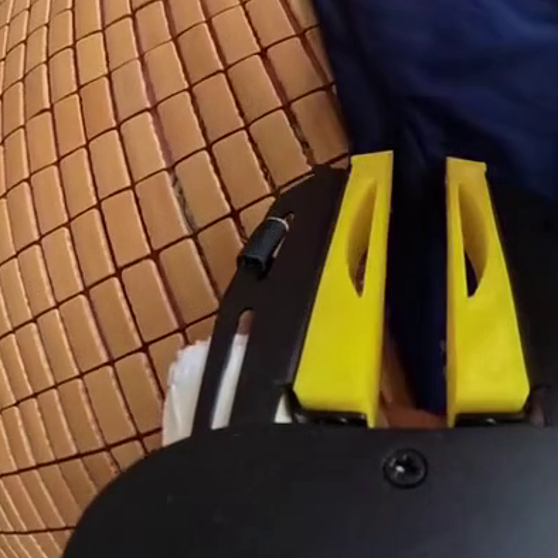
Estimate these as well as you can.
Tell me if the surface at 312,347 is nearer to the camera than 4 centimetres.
nope
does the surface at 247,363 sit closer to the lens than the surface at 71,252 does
yep
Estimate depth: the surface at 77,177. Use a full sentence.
From the lens, the surface at 77,177 is about 21.9 centimetres away.
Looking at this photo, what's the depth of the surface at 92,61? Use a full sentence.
The surface at 92,61 sits 22.4 centimetres from the camera.
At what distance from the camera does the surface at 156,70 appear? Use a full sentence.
By my estimate, the surface at 156,70 is 21.1 centimetres from the camera.
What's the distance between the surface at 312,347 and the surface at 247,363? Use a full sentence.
Going straight from the surface at 312,347 to the surface at 247,363 covers 1.3 centimetres.
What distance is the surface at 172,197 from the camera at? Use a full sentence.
By my estimate, the surface at 172,197 is 20.1 centimetres from the camera.
